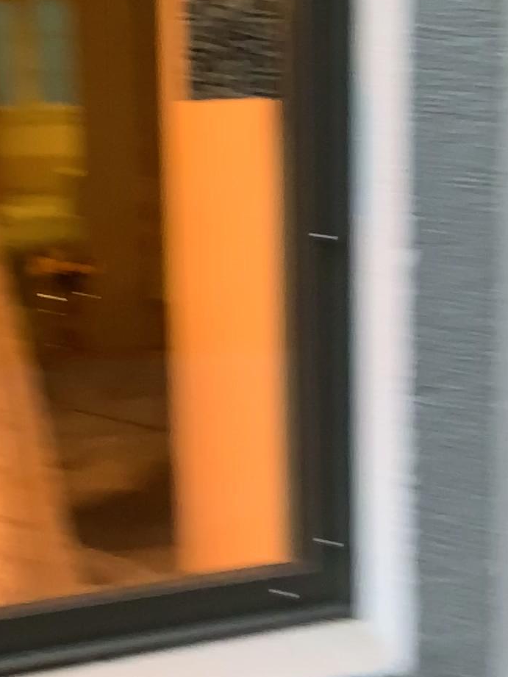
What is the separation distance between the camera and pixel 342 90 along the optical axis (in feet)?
5.45

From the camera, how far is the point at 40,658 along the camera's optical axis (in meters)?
1.73

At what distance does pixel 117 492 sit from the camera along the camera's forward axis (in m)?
3.53

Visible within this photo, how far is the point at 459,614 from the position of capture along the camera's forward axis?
1.81m

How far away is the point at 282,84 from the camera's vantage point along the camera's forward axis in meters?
1.72

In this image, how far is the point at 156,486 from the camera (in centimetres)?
359

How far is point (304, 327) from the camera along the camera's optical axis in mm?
1778

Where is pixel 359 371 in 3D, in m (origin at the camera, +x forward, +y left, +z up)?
(1.69, -0.15, -0.05)

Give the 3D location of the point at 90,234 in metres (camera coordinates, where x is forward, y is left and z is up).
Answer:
(4.71, 0.66, 0.42)

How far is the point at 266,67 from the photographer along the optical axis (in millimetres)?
1743

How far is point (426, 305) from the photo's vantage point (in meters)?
1.69

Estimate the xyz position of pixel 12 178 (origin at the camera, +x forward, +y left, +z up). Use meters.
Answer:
(4.59, 0.96, 0.63)
